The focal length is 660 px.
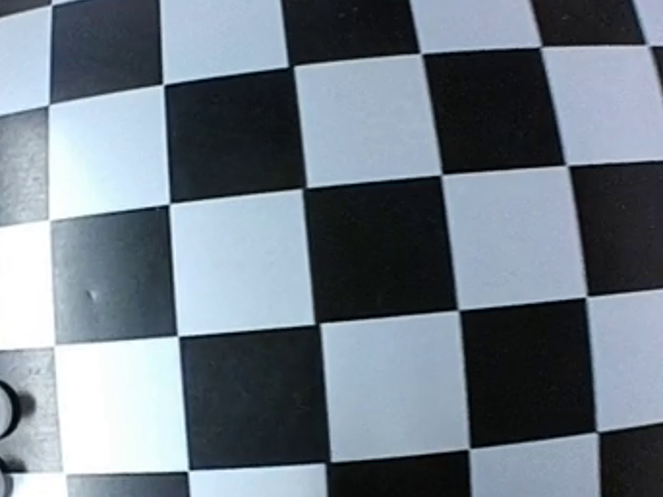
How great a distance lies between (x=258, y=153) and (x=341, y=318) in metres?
0.043

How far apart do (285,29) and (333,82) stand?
0.063 ft

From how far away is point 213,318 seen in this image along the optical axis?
15.0cm

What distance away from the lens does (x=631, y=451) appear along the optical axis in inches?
5.64

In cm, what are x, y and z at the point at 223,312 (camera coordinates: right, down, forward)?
(-2.5, 1.5, 15.0)

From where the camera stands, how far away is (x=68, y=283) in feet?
0.498

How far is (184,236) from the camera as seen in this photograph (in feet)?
0.503

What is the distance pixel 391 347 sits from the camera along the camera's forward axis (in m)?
0.148

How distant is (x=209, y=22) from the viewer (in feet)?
0.534

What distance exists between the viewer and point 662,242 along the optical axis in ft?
0.496

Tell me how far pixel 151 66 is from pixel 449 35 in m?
0.076

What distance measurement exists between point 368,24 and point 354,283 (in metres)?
0.066

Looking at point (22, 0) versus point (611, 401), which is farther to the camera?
point (22, 0)

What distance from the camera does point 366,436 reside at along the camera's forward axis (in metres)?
0.145

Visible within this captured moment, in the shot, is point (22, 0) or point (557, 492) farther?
point (22, 0)

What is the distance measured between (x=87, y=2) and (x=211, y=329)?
0.096 metres

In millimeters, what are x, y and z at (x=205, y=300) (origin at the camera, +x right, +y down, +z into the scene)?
(-29, 12, 151)

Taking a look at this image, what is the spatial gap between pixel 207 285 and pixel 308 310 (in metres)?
0.024

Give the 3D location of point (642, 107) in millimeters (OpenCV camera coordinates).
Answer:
(81, -37, 157)

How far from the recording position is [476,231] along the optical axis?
6.00 inches
